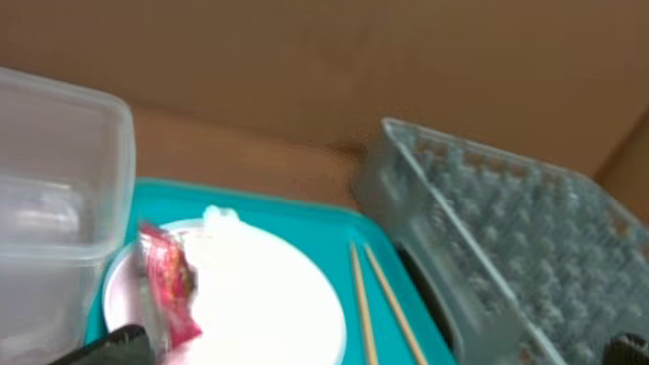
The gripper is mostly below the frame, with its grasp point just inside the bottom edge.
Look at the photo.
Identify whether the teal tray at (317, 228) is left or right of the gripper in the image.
Left
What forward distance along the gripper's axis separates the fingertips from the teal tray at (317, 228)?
Approx. 0.390 m
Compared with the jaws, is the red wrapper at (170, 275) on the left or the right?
Left
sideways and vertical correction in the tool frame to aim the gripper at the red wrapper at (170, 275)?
Left 0.149 m / down 0.134 m
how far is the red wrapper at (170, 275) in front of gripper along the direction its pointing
Approx. 0.200 m
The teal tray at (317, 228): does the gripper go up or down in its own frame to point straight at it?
Down
